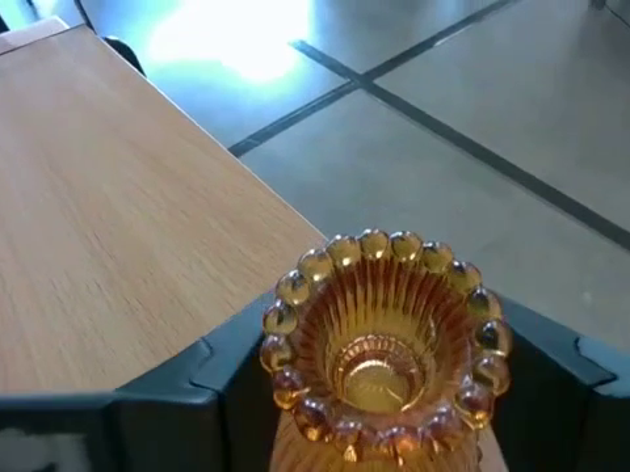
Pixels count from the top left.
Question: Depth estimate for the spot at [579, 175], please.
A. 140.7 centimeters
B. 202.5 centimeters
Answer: A

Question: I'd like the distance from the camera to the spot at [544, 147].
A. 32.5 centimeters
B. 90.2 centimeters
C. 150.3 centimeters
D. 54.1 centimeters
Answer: C

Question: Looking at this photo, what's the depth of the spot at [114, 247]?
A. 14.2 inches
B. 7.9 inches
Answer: B

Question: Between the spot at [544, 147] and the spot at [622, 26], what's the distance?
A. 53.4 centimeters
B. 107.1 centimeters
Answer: B

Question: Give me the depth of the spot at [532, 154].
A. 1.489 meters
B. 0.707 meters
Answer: A

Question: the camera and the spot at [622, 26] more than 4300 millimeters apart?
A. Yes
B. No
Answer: B

